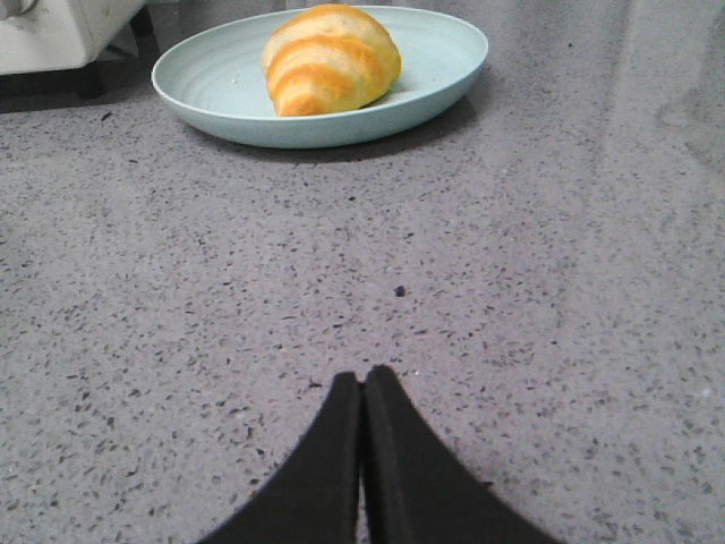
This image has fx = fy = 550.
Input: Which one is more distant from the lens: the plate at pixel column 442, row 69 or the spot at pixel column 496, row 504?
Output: plate at pixel column 442, row 69
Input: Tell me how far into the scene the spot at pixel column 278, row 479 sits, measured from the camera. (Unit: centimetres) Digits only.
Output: 7.5
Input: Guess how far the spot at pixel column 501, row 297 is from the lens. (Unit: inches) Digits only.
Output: 7.8
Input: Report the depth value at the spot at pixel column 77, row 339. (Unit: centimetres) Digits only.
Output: 19.4
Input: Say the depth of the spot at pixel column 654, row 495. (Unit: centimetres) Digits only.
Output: 13.9
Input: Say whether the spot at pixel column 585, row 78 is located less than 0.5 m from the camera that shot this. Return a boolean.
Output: true
